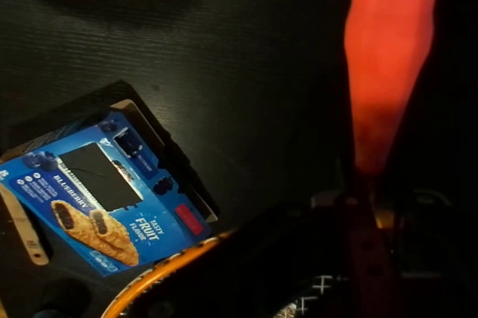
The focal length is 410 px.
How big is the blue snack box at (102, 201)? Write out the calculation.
Actual size ≈ 20.2 cm
Opposite edges: (50, 133), (150, 262)
Size in the image = √((150 - 50)² + (262 - 133)²) = 163 px
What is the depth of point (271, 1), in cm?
38.3
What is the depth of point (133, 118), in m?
0.441
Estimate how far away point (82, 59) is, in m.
0.414
